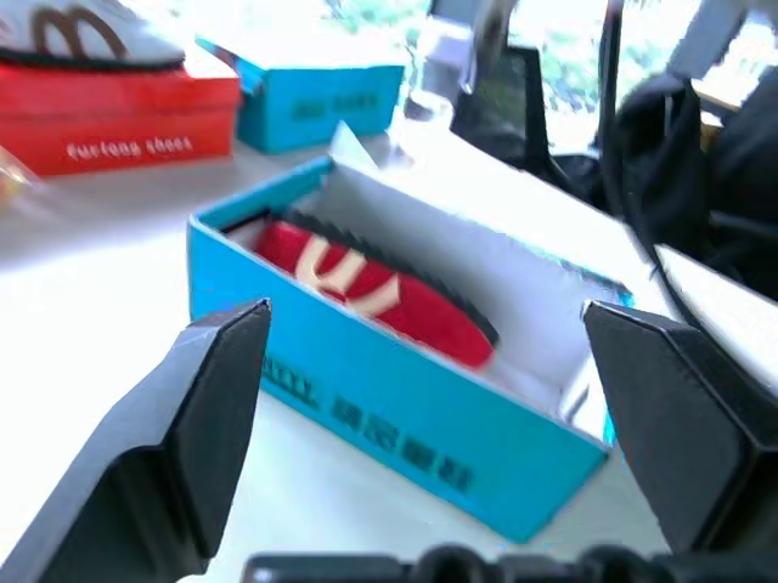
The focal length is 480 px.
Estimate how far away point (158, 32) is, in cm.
30.9
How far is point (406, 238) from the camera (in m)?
0.28
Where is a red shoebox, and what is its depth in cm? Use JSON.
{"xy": [68, 122], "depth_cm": 27.7}
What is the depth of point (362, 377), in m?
0.19
